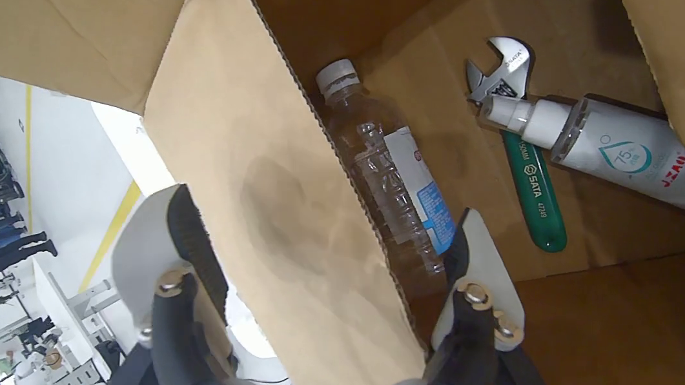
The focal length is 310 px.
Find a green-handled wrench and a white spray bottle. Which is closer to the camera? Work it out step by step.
Green-handled wrench: pixel (535, 193), depth ~ 21.1 cm
White spray bottle: pixel (633, 150), depth ~ 14.9 cm
Depths: 14.9 < 21.1
Answer: white spray bottle
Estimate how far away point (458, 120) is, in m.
0.227
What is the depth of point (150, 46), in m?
0.132
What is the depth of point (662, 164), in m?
0.143
